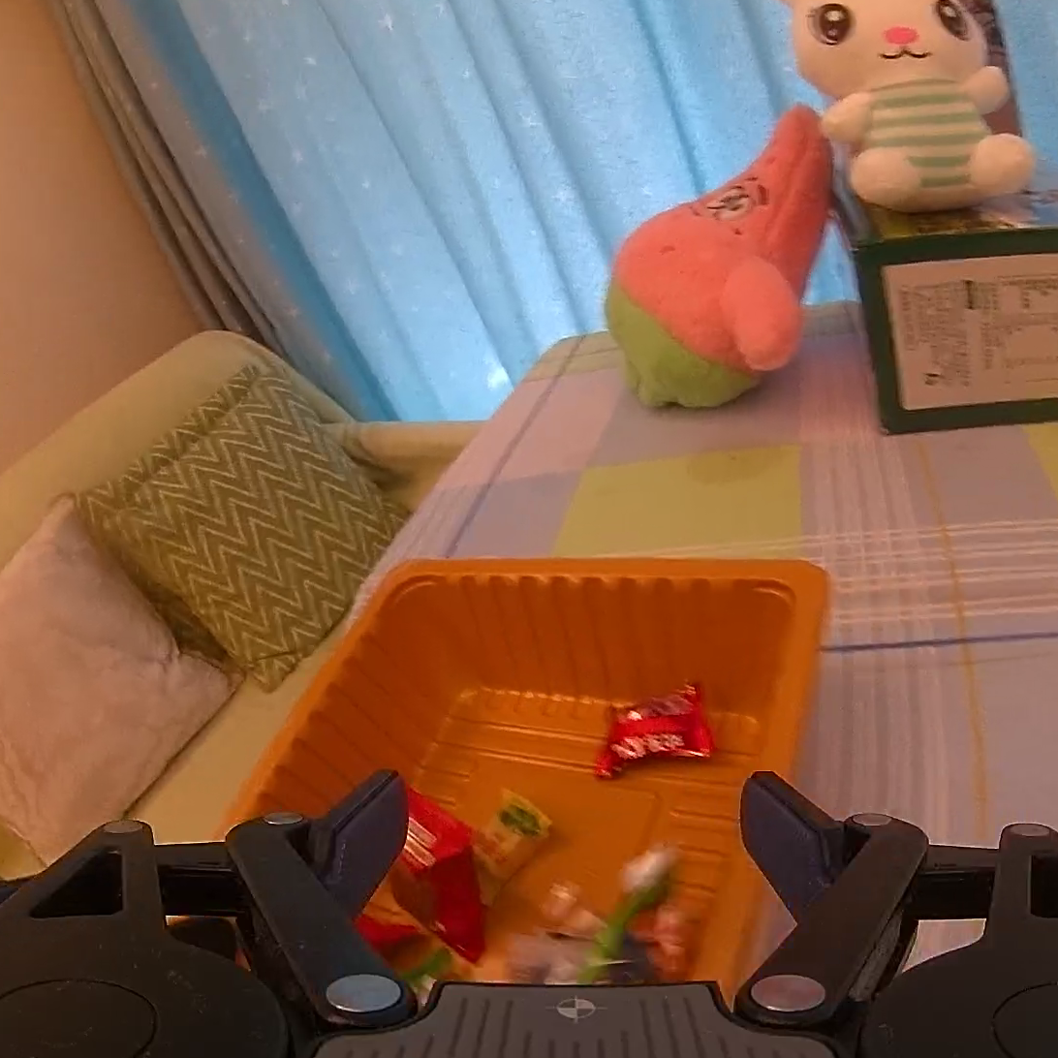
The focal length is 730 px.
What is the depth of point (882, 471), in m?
0.396
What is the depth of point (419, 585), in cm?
35.1
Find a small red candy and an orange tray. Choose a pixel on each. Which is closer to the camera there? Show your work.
Small red candy: pixel (665, 726), depth ≈ 30.2 cm
Orange tray: pixel (477, 677), depth ≈ 37.1 cm
Comparison: 30.2 < 37.1
Closer to the camera: small red candy
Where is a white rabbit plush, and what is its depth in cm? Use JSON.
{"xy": [880, 44], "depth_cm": 28.6}
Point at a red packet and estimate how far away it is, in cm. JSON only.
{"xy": [433, 879], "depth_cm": 24.9}
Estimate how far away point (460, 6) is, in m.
0.635
